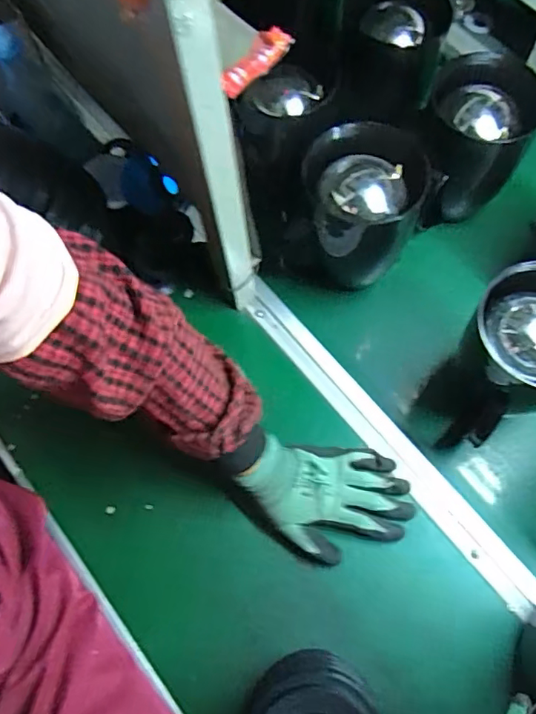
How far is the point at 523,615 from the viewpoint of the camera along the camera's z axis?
527 mm

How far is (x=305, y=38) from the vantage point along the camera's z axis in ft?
2.114

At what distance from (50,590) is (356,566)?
11.93 inches

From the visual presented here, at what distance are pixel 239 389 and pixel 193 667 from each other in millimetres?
278

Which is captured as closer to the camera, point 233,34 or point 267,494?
point 233,34

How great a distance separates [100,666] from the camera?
499 mm

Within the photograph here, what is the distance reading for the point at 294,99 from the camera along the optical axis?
0.614 m

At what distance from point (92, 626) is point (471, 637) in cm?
37.6

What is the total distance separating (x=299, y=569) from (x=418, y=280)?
415 millimetres

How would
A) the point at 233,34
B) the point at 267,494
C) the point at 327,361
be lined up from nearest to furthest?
the point at 233,34, the point at 267,494, the point at 327,361

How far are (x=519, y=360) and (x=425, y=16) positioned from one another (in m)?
0.420

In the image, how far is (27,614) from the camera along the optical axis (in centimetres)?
49.2

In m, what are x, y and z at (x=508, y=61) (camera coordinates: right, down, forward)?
(0.275, -0.325, 0.583)

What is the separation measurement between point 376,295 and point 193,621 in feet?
1.541

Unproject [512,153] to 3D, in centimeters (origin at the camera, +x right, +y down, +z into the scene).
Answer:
(27.7, -22.2, 57.7)

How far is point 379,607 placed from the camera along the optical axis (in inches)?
21.65

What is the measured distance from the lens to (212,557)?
1.888 ft

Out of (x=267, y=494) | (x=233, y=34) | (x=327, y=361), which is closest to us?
(x=233, y=34)

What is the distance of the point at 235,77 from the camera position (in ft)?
1.336

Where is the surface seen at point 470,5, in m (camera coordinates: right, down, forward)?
(0.324, -0.540, 0.819)

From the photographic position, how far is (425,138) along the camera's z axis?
569 millimetres
